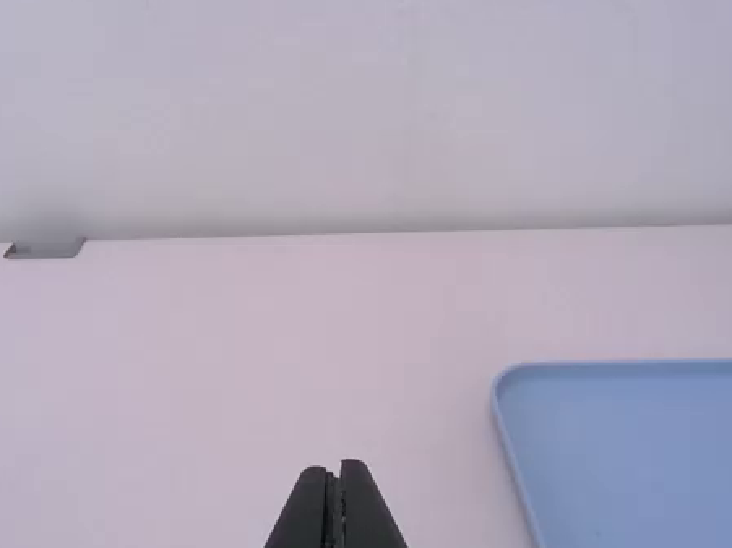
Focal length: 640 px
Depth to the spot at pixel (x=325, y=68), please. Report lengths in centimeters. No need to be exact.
About 53 cm.

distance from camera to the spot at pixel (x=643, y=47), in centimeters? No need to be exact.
It's roughly 54 cm from the lens.

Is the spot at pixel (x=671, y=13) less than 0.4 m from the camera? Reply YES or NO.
NO

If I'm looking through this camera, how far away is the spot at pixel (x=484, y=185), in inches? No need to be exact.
Roughly 23 in.

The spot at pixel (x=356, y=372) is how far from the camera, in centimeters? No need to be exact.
Approximately 42 cm.

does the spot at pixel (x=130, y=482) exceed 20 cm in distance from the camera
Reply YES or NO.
YES

